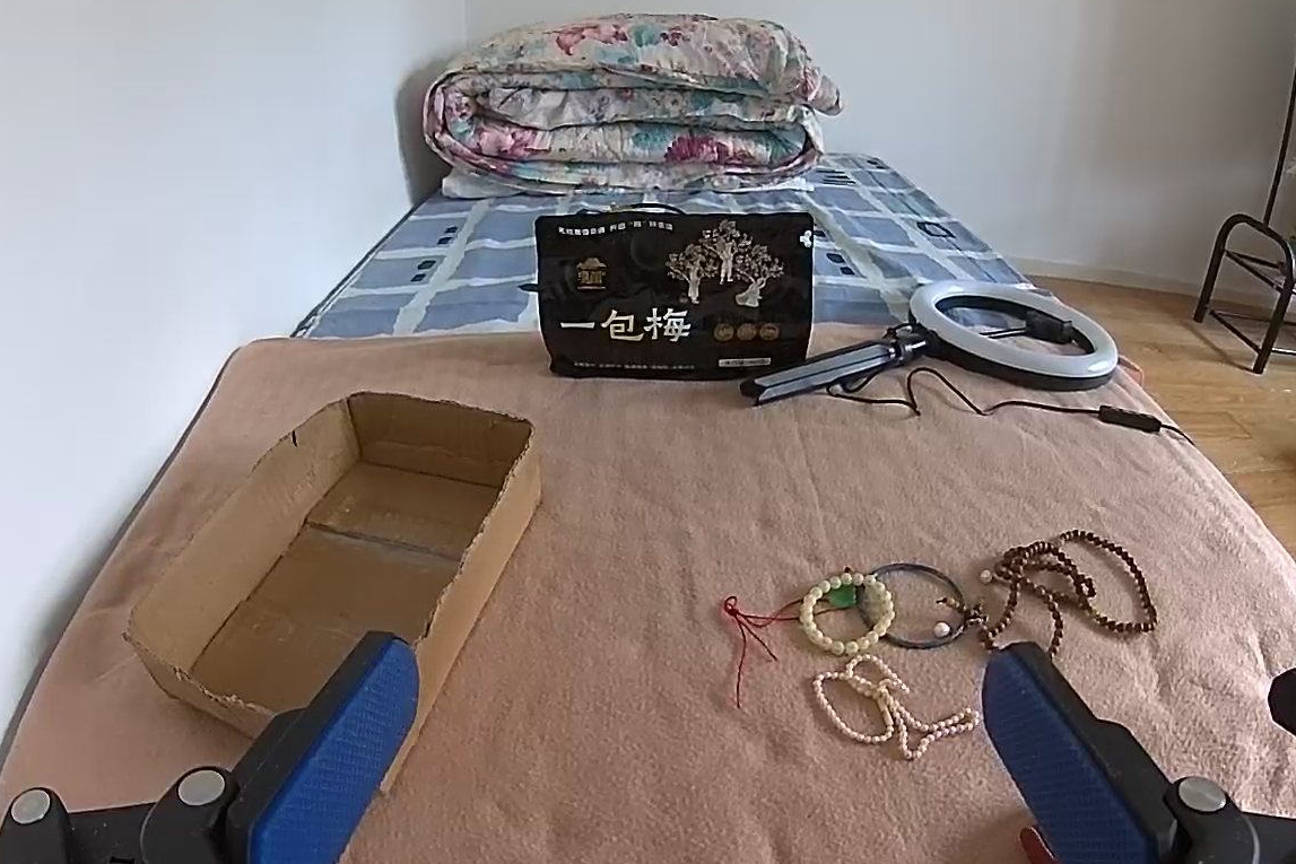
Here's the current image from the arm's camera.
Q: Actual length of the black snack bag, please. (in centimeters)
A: close to 24.5 cm
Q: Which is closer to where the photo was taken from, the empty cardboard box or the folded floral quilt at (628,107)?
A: The empty cardboard box is the nearer one.
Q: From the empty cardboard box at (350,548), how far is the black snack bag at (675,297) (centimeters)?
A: Just about 33.5 cm.
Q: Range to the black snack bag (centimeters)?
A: Estimated at 59.3 cm.
